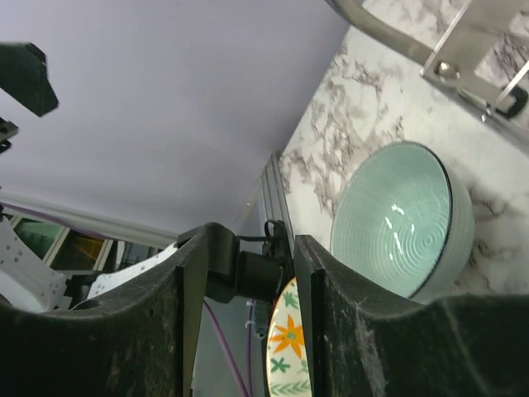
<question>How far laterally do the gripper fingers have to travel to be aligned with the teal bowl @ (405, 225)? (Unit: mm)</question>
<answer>116 mm right, more or less.</answer>
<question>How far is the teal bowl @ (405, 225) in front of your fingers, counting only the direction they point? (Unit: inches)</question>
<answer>Something like 2.5 in.</answer>
